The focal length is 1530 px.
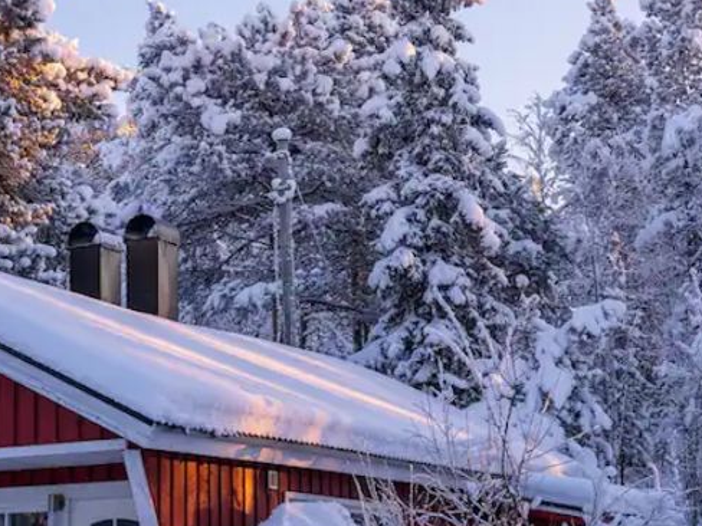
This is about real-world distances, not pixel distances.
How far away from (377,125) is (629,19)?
83.3ft

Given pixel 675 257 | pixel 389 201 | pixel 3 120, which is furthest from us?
pixel 675 257

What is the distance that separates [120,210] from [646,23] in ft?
78.0

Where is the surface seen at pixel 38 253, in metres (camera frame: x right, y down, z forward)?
(-4.41, -0.13, 21.42)

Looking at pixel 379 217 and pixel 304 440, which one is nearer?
pixel 304 440

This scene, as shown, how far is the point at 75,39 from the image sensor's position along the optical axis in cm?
2406

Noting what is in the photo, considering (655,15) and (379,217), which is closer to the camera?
(379,217)

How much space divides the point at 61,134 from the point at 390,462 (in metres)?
11.6

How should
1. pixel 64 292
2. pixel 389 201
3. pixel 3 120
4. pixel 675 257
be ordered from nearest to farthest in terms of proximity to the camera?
pixel 64 292 < pixel 3 120 < pixel 389 201 < pixel 675 257

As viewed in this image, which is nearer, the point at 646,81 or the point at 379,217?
the point at 379,217

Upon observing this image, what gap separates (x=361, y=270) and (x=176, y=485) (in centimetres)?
1947

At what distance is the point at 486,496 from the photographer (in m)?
10.9

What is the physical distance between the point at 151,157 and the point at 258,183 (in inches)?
107

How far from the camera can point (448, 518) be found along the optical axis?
11.0 m

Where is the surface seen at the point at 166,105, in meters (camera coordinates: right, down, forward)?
(-3.66, -3.12, 30.17)

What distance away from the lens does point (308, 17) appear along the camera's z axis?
34391 mm

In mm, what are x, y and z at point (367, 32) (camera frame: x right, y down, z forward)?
(376, -5347, 35441)

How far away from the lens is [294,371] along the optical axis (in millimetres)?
16489

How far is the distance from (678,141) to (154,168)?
1132 centimetres

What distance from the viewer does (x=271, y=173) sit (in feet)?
98.2

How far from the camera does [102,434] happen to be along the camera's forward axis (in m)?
11.7

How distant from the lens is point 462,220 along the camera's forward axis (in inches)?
1030

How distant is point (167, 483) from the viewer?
1165 cm
